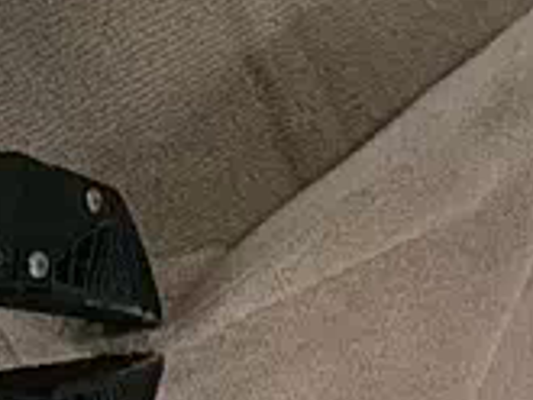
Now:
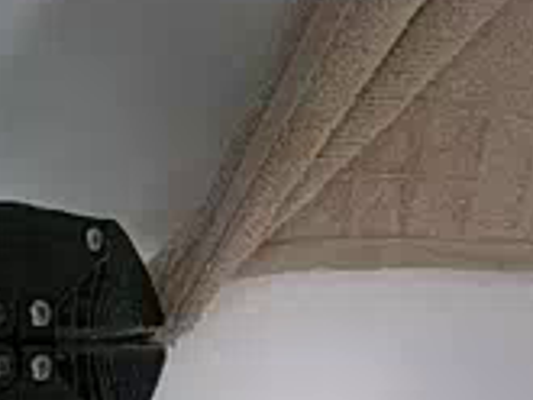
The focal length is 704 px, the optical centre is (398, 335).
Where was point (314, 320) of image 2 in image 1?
out of view
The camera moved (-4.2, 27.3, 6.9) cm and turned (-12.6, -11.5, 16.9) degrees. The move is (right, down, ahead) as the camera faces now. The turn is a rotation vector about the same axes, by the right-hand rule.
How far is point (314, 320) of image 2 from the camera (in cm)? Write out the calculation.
Match in image 1: out of view, so can't triangulate
Depth by eye: about 30.4 cm
